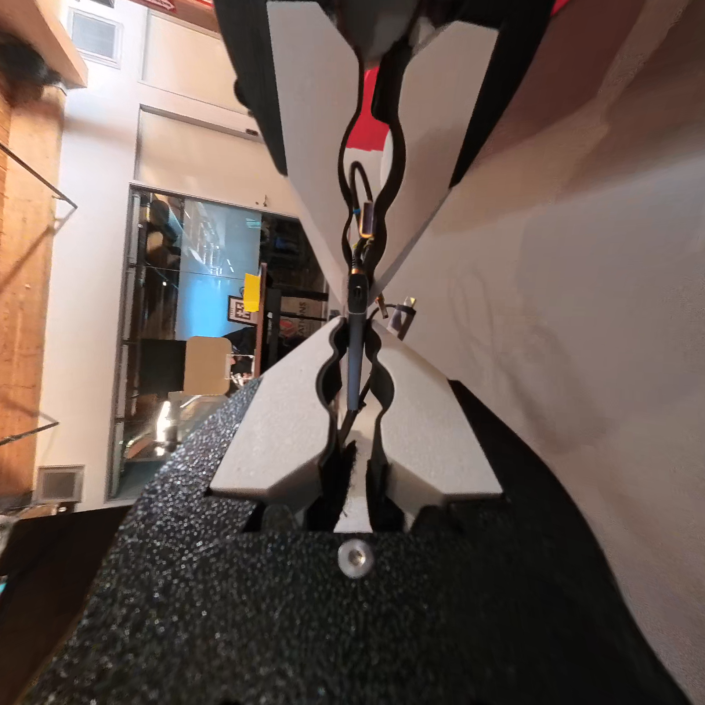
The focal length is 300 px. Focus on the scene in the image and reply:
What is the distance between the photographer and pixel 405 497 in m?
0.070

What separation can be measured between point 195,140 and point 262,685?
4.984 m

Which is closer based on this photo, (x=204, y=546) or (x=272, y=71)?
(x=204, y=546)

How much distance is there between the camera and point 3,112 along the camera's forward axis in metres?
2.943

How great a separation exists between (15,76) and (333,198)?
200.59 inches

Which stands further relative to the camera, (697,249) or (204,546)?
(697,249)

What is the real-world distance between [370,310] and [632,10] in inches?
13.83

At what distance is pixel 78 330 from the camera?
10.846ft

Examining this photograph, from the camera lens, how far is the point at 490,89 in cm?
9.2

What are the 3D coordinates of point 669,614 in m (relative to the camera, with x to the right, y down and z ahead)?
(0.138, 0.114, 0.129)

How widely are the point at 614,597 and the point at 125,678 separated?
2.88 inches

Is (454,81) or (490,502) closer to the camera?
(490,502)

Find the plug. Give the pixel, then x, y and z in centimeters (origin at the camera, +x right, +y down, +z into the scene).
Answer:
(356, 295), at (0.2, -2.3, 12.2)

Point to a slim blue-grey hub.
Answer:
(354, 366)

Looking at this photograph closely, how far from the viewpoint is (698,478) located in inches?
4.85

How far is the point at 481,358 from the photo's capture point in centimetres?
24.7

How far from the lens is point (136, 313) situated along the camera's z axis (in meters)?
3.573

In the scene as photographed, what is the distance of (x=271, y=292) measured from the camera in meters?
1.848

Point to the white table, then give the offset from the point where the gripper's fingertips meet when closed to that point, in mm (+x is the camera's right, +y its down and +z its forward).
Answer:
(572,305), offset (132, -13, 26)

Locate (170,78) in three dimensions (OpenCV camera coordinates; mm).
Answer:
(-2226, -3346, 3611)
